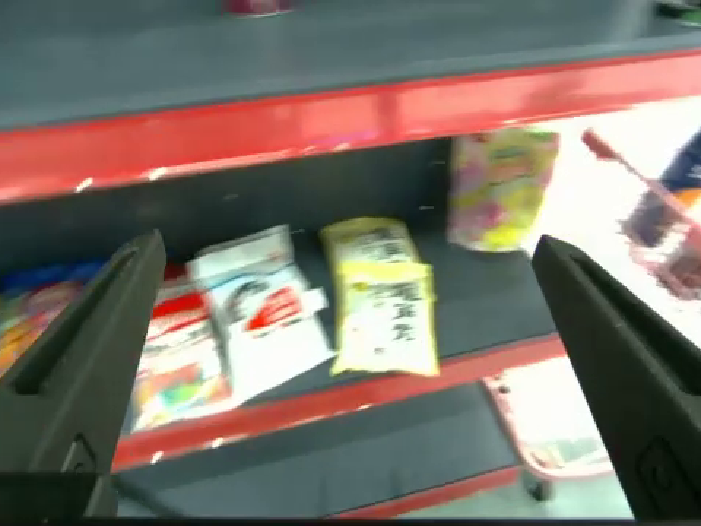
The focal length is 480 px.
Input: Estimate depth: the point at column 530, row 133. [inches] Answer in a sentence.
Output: The estimated depth of the point at column 530, row 133 from the camera is 29.0 inches.
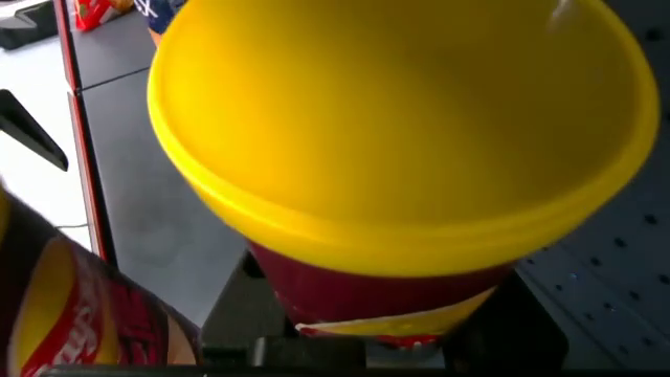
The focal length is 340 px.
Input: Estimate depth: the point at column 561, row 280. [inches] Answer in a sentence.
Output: The estimated depth of the point at column 561, row 280 from the camera is 9.4 inches.
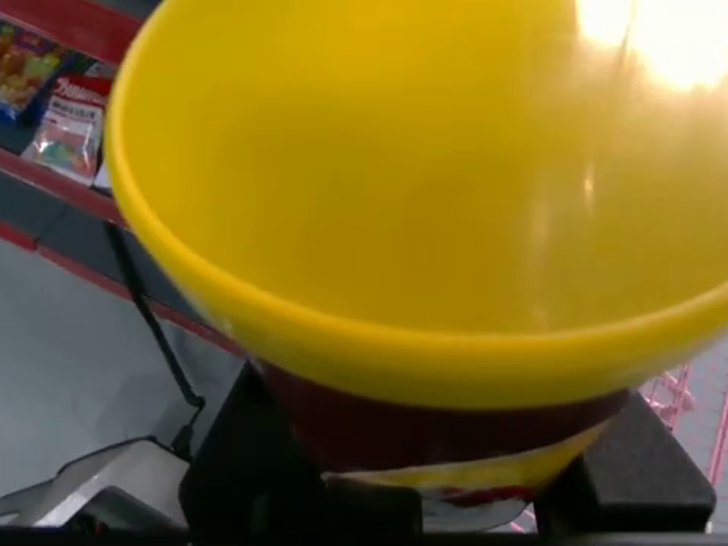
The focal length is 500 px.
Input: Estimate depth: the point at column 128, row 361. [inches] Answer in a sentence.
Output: The estimated depth of the point at column 128, row 361 from the camera is 44.9 inches.
